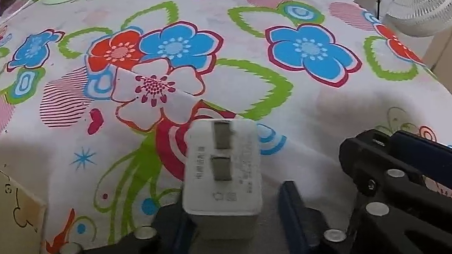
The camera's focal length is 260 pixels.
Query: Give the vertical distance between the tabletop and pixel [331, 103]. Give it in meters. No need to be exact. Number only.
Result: 0.00
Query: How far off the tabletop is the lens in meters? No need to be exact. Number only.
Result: 0.12
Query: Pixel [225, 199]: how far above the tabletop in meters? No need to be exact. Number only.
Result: 0.04
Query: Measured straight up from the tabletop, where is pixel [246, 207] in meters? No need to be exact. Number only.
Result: 0.04
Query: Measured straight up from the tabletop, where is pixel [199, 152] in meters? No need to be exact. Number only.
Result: 0.04
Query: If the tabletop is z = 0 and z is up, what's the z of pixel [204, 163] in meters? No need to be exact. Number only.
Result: 0.04
